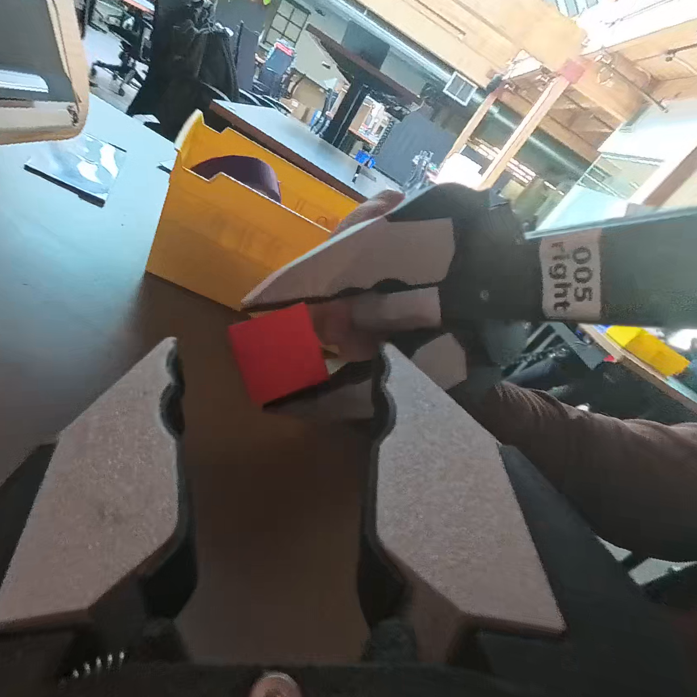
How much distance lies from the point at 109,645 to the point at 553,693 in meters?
0.058

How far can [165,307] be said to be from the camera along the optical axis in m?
0.340

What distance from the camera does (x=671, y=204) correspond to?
16.216 feet

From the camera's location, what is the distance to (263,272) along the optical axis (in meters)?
0.383

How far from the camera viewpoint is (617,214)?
553.7 centimetres

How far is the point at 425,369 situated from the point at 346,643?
132 mm

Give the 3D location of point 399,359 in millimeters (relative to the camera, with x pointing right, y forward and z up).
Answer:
(11, 124, -4)

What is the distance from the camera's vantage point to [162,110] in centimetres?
189.5

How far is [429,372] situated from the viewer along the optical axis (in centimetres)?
19.6

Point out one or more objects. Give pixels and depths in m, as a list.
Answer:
- small red cube (275, 353): 0.138 m
- yellow bin (225, 235): 0.357 m

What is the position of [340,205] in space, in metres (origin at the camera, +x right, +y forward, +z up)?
(-0.019, 0.567, 0.166)

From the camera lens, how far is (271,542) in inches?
8.80

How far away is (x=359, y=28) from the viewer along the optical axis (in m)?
3.119
